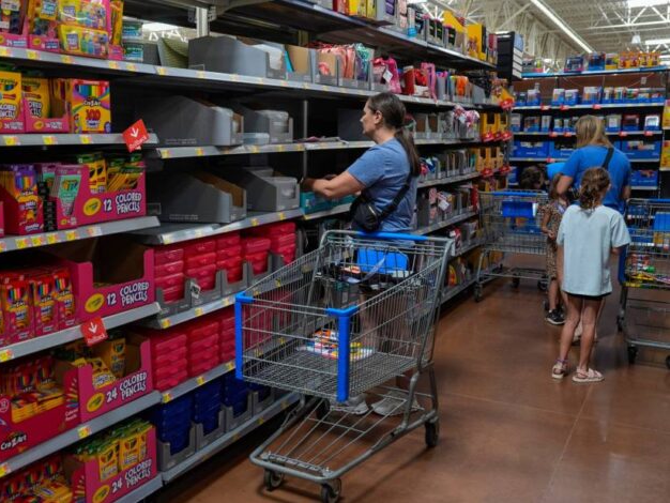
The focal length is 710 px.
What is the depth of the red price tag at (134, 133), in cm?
293.9
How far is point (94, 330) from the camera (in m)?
2.887
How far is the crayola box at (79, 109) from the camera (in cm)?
278.3
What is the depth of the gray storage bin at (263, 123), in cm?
390.6
